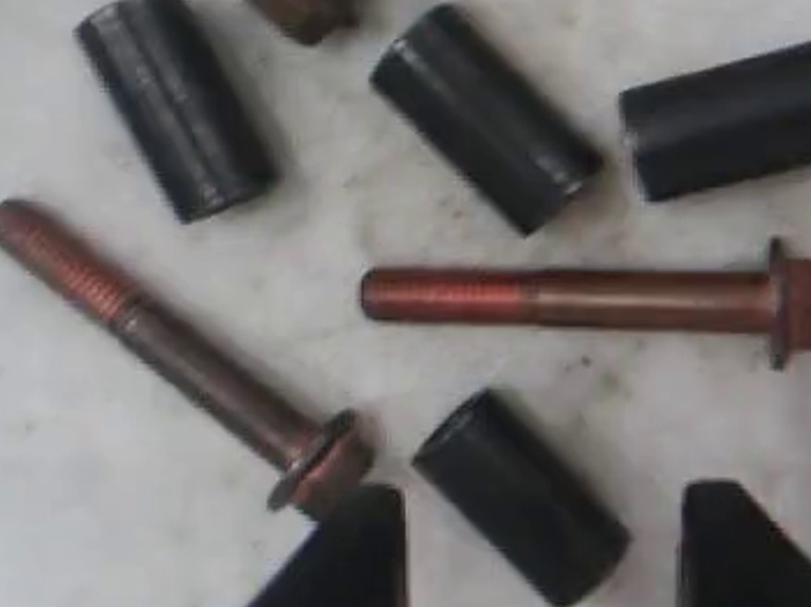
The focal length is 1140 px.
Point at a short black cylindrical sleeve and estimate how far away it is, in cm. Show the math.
Location: (517, 496)
Edge pixels: (447, 419), (603, 578)
Span in pixels = √((603 − 447)² + (578 − 419)²) = 223 px
Actual span ≈ 3.5 cm
Depth = focal length × actual span ÷ span in pixels = 1140 × 3.5 ÷ 223 = 17.9 cm
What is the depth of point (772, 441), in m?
0.187
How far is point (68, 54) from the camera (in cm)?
18.8
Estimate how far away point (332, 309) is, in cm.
19.2
